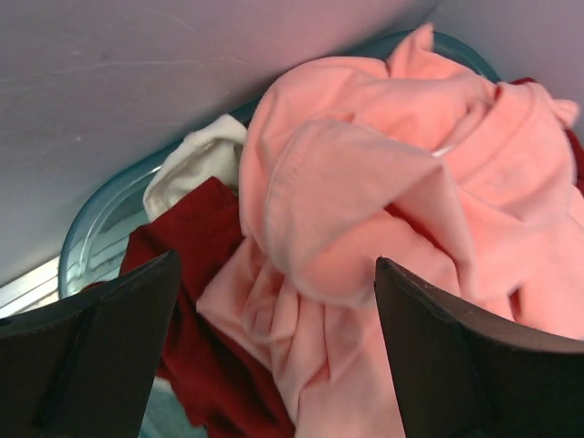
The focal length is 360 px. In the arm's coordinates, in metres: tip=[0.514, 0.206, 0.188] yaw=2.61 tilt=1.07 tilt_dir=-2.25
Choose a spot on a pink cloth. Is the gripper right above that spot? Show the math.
Pink cloth: at (432, 168)
Where the gripper would land: (273, 264)
Gap right in the image ≈ 0.054 m
Gap up in the image ≈ 0.038 m
Image right, in the arm's axes = (cos(yaw), sin(yaw)) = (cos(2.61), sin(2.61)) = (-0.862, 0.507)
Image up, in the arm's axes = (-sin(yaw), cos(yaw)) = (-0.507, -0.862)
Move = gap right · image right + gap up · image up = 0.054 · (-0.862, 0.507) + 0.038 · (-0.507, -0.862) = (-0.066, -0.005) m
Target = tip + move = (0.514, 0.206) + (-0.066, -0.005) = (0.448, 0.201) m
Length of the move = √((-0.066)² + (-0.005)²) = 0.066 m
Lined up (within 0.02 m)? 0.066 ≥ 0.02, so no
